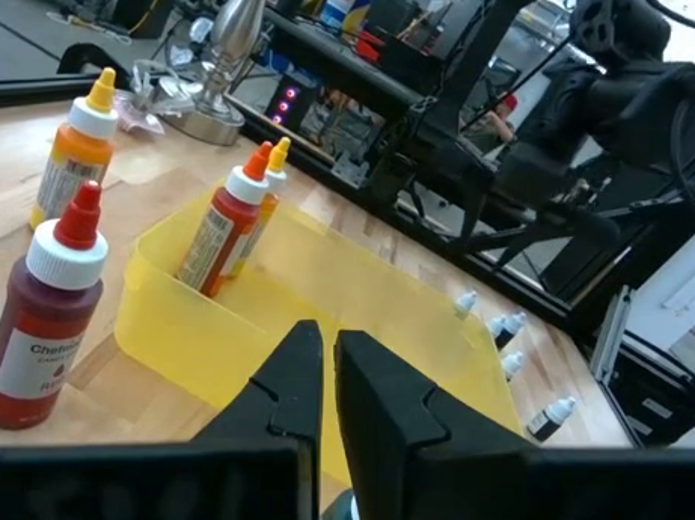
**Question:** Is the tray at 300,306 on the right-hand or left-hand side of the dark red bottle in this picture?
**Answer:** right

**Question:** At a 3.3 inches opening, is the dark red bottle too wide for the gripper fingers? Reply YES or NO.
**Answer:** NO

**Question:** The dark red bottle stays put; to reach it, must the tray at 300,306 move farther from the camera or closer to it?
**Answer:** closer

